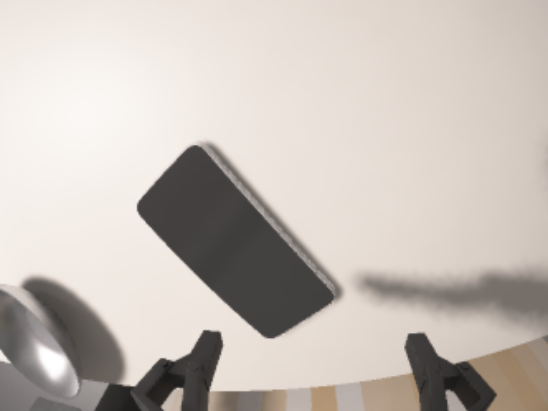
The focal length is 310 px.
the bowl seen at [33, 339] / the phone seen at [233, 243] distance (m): 0.333
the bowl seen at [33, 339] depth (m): 0.293
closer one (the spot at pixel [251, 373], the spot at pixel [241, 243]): spot at pixel [241, 243]
